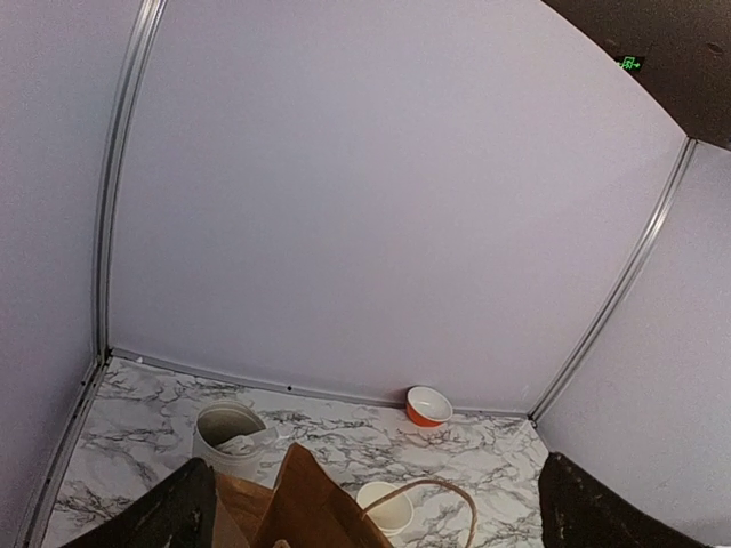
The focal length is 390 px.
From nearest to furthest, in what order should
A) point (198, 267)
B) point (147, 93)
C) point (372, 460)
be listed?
point (147, 93) < point (198, 267) < point (372, 460)

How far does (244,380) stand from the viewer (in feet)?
2.604

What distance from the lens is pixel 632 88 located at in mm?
667

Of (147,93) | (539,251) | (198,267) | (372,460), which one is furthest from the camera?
(539,251)

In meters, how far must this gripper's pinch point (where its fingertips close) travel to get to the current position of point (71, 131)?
0.556

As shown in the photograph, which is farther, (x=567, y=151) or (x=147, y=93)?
(x=567, y=151)

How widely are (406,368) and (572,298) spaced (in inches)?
18.47

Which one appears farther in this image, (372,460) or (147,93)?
(372,460)

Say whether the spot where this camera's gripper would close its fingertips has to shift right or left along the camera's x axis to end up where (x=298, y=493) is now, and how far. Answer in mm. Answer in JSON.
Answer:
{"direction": "left", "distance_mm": 68}

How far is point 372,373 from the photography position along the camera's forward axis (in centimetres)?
88.1

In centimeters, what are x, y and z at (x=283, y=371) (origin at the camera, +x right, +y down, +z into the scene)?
(-19.6, 19.9, 82.6)

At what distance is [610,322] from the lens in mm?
942

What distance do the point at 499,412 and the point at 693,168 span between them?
0.880 metres

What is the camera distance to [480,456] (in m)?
0.838

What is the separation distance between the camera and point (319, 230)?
2.275 feet

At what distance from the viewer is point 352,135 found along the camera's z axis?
62.4cm

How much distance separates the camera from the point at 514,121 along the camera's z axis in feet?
2.178

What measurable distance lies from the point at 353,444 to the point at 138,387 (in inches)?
17.67

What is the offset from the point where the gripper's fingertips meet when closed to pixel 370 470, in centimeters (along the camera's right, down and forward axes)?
(-0.4, 31.7, 60.3)

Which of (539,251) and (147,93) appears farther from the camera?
(539,251)

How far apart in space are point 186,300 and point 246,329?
0.445 feet

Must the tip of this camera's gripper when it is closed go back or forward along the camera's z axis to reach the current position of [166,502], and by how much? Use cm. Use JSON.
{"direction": "back", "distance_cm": 2.5}

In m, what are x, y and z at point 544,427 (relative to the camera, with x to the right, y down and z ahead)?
(0.532, 0.452, 1.058)

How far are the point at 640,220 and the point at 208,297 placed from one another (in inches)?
41.47

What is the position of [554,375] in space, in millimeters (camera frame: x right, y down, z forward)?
(541, 277, 1039)

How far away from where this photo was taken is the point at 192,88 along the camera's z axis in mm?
529

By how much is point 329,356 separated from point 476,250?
38.9 cm
